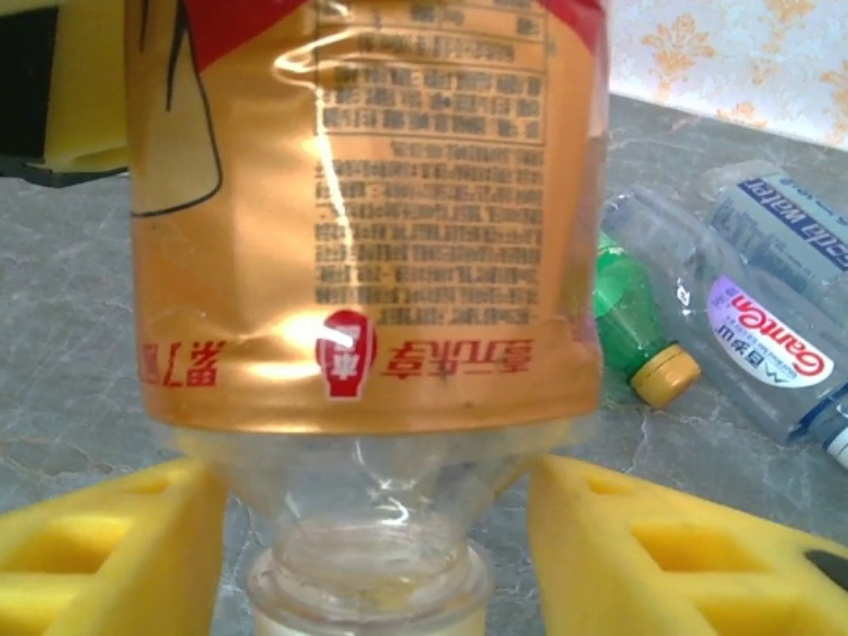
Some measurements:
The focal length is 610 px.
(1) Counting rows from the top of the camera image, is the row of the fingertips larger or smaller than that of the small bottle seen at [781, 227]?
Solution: Larger
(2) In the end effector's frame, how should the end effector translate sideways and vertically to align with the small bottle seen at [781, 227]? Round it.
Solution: 8 inches right, 2 inches down
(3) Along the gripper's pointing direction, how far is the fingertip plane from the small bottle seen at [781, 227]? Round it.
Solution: Roughly 9 inches
